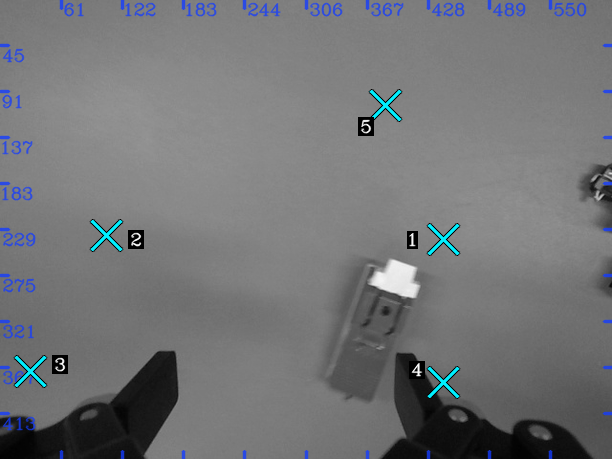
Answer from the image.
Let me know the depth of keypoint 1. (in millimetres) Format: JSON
{"estimate_mm": 357}

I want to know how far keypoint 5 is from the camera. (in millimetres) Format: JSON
{"estimate_mm": 355}

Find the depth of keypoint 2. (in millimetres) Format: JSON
{"estimate_mm": 380}

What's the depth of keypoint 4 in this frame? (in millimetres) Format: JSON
{"estimate_mm": 364}

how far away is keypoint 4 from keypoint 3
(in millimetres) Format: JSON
{"estimate_mm": 431}

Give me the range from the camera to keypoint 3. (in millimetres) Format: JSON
{"estimate_mm": 392}

